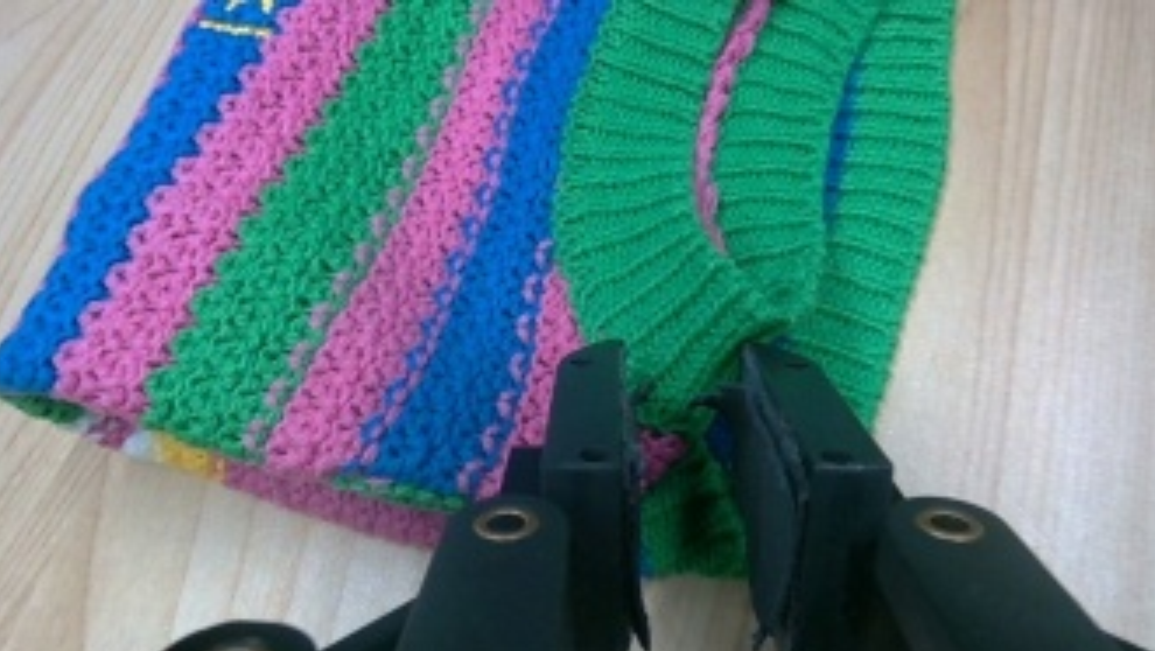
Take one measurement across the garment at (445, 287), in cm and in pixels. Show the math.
True size ≈ 12.8 cm
Endpoints: (43, 287), (908, 287)
Size in the image = 908 - 43 = 865 px
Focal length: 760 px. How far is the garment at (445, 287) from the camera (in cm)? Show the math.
Distance = focal length × true size / size in the image = 760 × 12.8 / 865 = 11.2 cm
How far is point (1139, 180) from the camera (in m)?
0.13
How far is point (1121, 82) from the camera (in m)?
0.13
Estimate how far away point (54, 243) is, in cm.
16.4
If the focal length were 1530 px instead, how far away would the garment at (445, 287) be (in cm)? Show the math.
Distance = focal length × true size / size in the image = 1530 × 12.8 / 865 = 22.6 cm
